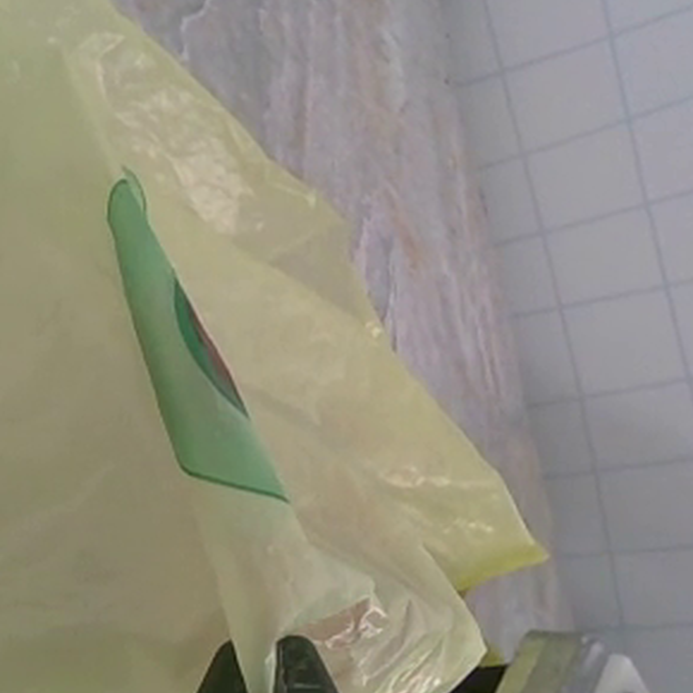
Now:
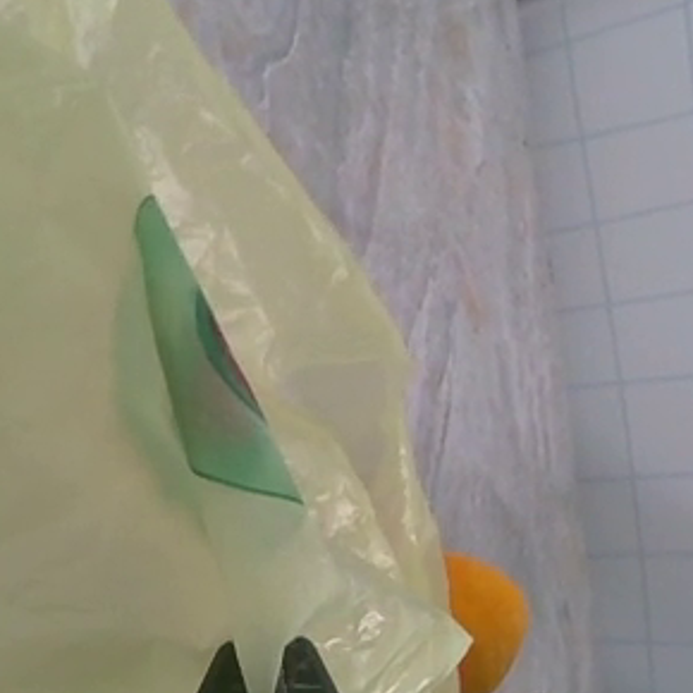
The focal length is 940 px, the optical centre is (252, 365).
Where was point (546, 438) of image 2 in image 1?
[493, 366]
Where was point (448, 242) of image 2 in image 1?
[379, 182]
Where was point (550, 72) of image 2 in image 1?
[466, 11]
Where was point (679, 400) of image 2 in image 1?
[618, 318]
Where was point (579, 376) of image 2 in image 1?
[520, 305]
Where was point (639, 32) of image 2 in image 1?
out of view
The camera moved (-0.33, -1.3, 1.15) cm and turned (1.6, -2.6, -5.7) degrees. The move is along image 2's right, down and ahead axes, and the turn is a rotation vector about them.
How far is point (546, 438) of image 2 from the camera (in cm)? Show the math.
Same point in image 1: (493, 366)
Lens distortion: small
Without the rotation = (493, 366) rotated by (-1.6, 2.6, 5.7) degrees = (537, 419)
Parallax in y = 419 - 438 = -19 px
Pixels from centre = 419 - 365 = 54 px
Depth = (focal length · move down - pixels from centre · move ahead) / parallax = (940 · (-1.3) - 54 · 1.15) / (-19) = (-1222 - 62.1) / (-19) = -1284.1 / (-19) = 67.6 cm
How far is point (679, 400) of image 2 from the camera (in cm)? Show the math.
Same point in image 1: (618, 318)
Lens distortion: small
Without the rotation = (618, 318) rotated by (-1.6, 2.6, 5.7) degrees = (669, 383)
Parallax in y = 383 - 400 = -17 px
Pixels from centre = 383 - 365 = 18 px
Depth = (focal length · move down - pixels from centre · move ahead) / parallax = (940 · (-1.3) - 18 · 1.15) / (-17) = (-1222 - 20.7) / (-17) = -1242.7 / (-17) = 73.1 cm
